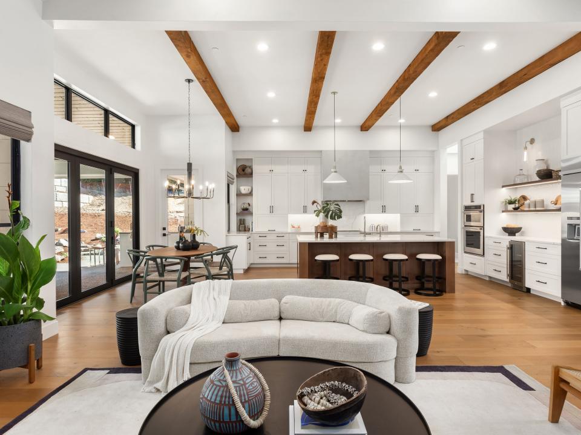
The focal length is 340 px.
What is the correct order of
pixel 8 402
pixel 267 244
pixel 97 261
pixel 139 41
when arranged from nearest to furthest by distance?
pixel 8 402 → pixel 139 41 → pixel 97 261 → pixel 267 244

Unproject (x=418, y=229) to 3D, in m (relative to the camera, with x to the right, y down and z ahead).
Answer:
(3.10, 0.30, 8.15)

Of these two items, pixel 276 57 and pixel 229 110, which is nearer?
pixel 276 57

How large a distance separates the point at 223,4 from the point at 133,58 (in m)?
1.91

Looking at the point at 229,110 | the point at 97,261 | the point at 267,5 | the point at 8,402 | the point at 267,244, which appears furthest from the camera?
the point at 267,244

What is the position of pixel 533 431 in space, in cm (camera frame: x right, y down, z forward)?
(139, 122, 192)

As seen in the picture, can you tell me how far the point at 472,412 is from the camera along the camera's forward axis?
2.11 metres

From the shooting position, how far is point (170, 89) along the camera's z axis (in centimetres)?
554

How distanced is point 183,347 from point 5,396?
1.25 metres

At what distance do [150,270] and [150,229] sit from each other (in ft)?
6.28

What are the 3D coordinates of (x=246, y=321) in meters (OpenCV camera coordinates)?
(-0.36, 0.85, 2.77)

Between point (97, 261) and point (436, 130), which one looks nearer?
point (97, 261)

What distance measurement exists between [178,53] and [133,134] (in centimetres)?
287

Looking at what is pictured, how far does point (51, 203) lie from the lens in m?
3.39

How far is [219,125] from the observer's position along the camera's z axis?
7039 millimetres

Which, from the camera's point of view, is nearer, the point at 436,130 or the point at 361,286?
the point at 361,286

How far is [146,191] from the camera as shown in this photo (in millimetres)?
6738

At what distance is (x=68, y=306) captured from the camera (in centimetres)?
456

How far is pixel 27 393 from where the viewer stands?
92.7 inches

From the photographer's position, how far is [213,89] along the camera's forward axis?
5234mm

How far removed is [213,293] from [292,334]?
2.79ft

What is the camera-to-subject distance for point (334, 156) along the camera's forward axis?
7742 mm

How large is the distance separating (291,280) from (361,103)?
4.35 m
